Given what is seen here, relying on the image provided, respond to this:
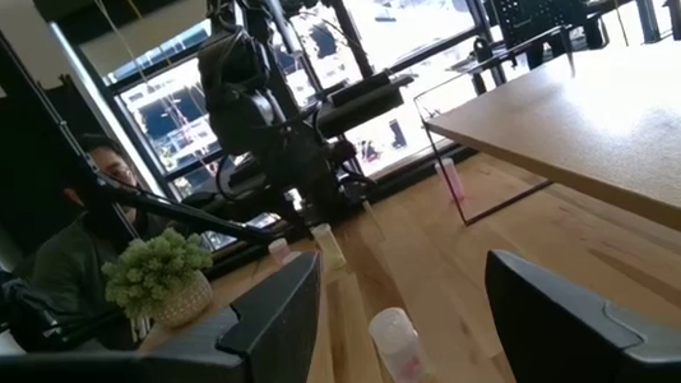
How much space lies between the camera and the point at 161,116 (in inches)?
130.81

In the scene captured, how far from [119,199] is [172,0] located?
284.3 centimetres

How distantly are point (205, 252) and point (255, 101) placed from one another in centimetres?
29.3

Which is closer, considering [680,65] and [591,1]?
[680,65]

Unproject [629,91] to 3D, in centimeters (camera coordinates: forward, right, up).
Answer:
(27.9, 20.5, 7.1)

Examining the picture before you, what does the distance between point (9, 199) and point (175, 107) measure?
128.6 centimetres

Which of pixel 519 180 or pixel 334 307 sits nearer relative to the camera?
pixel 334 307

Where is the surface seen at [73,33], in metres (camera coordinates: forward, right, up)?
(3.049, -1.871, 1.105)

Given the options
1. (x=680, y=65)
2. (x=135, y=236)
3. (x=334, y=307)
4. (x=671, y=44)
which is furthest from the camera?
(x=135, y=236)

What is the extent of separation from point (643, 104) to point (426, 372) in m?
0.247

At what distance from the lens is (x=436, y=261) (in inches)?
18.98

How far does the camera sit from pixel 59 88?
278.6cm

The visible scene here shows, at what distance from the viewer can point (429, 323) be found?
38.6cm

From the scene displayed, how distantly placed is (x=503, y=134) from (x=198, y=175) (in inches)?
133.27

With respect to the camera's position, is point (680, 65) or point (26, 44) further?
point (26, 44)

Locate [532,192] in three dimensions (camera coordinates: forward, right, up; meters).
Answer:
(0.521, 0.250, -0.001)

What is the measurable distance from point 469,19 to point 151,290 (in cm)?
359.1

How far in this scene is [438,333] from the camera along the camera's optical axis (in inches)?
14.47

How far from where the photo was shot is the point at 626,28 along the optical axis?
2885 millimetres

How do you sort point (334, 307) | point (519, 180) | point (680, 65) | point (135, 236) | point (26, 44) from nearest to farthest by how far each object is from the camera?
point (680, 65) → point (334, 307) → point (519, 180) → point (135, 236) → point (26, 44)

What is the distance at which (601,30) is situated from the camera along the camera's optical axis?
2.536m

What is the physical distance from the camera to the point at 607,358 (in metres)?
0.058

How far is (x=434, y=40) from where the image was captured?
3.512 meters
